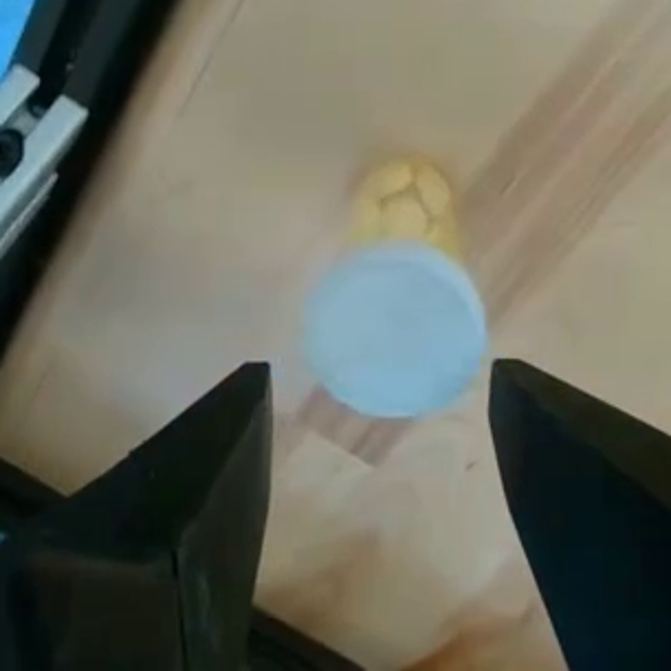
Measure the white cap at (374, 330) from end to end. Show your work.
Actual size ≈ 2.4 cm
Edge pixels: (304, 330), (485, 330)
Size in pixels = 485 - 304 = 181 px
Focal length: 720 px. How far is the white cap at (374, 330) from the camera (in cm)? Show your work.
Depth = focal length · actual size / size in pixels = 720 · 2.4 / 181 = 9.5 cm
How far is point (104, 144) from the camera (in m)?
0.163
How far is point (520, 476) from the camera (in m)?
0.096
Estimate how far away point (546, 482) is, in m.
0.088
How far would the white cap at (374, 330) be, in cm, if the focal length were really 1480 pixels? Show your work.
Depth = focal length · actual size / size in pixels = 1480 · 2.4 / 181 = 19.6 cm
